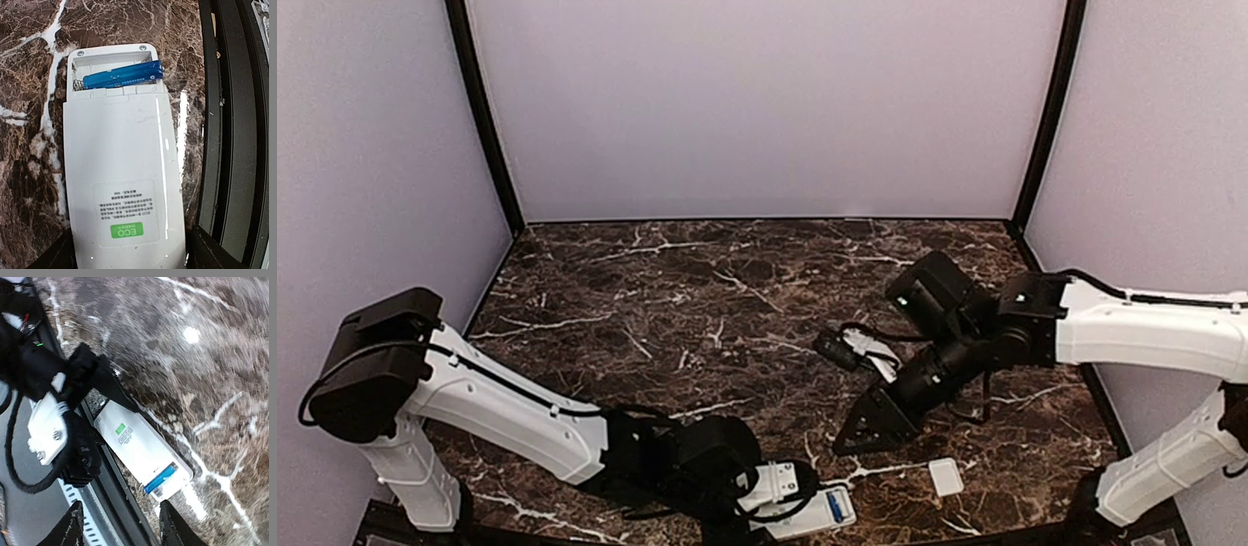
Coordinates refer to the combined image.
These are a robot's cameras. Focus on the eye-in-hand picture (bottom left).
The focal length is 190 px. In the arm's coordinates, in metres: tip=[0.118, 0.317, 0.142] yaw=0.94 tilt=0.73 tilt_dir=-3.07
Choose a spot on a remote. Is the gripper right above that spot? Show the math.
Remote: at (141, 444)
Where the gripper would land: (177, 467)
Gap right in the picture ≈ -0.043 m
Gap up in the picture ≈ 0.025 m
Picture right, in the arm's axes = (cos(yaw), sin(yaw)) = (cos(0.94), sin(0.94)) = (0.590, 0.808)
Picture up, in the arm's axes = (-sin(yaw), cos(yaw)) = (-0.808, 0.590)
Move = gap right * picture right + gap up * picture up = -0.043 * (0.590, 0.808) + 0.025 * (-0.808, 0.590) = (-0.046, -0.020) m
Target = tip + move = (0.118, 0.317) + (-0.046, -0.020) = (0.072, 0.297) m
Distance to move = sqrt((-0.046)^2 + (-0.020)^2) = 0.050 m
Lined up (within 0.02 m)? 0.050 >= 0.02, so no
